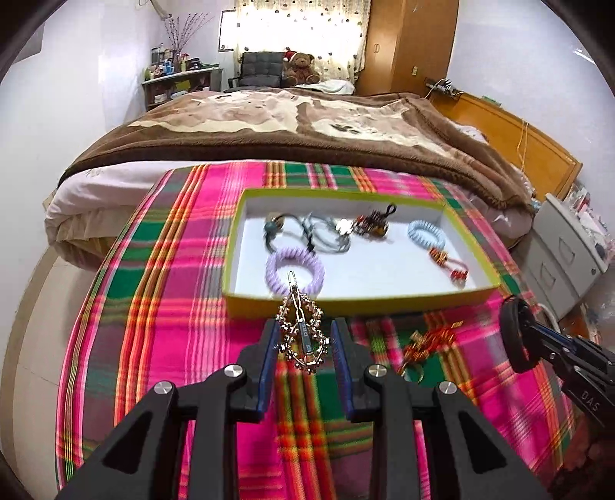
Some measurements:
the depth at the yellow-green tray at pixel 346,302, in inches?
6.7 inches
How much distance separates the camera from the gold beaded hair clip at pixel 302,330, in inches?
4.9 inches
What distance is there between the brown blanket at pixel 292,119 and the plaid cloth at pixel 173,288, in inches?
32.9 inches
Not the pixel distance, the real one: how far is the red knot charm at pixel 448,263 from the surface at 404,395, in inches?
9.7 inches
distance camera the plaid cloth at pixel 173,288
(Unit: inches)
7.6 inches
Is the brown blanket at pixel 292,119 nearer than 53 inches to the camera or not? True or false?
true
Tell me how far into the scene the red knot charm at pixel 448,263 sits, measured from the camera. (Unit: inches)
10.0 inches
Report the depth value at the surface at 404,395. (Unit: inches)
2.4 inches
